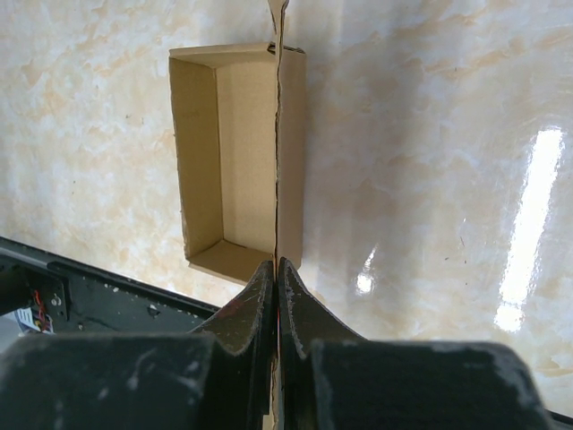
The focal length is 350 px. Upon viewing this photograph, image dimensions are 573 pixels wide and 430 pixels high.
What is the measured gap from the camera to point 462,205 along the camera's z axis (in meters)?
0.259

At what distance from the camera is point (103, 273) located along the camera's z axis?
0.469 m

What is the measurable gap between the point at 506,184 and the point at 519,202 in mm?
15

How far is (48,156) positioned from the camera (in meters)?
0.458

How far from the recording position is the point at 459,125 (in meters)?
0.249

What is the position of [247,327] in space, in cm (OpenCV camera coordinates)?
(-0.9, 2.5, 7.9)

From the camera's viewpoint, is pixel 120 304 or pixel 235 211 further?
pixel 120 304

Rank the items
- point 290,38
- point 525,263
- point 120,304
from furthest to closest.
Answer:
1. point 120,304
2. point 290,38
3. point 525,263

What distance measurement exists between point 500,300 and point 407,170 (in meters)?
0.121

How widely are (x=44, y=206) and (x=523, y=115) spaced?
22.12 inches

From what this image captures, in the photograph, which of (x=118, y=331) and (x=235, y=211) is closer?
(x=235, y=211)

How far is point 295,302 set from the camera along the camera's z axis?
0.096 metres

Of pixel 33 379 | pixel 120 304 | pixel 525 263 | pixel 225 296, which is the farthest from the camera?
pixel 120 304

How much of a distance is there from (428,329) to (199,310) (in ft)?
0.807

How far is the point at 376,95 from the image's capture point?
0.880 feet

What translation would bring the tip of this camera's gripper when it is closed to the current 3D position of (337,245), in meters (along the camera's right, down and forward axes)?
(0.048, 0.004, 0.161)

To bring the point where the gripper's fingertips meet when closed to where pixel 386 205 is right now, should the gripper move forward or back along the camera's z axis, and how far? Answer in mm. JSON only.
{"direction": "forward", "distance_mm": 135}

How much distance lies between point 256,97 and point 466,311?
9.63 inches

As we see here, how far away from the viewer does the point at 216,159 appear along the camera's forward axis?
32.9 cm

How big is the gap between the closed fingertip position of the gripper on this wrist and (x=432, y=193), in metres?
0.169

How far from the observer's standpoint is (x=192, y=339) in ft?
0.109

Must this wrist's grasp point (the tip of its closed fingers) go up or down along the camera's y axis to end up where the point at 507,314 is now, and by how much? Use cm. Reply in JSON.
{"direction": "down", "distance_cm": 5.3}

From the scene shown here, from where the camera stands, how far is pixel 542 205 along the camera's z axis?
23.8 cm

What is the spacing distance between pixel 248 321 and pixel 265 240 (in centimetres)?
25.1

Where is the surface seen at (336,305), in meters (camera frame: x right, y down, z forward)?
(0.046, 0.080, 0.324)

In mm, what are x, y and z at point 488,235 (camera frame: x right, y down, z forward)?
(149, 13, 256)

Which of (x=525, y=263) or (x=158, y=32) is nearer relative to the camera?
(x=525, y=263)
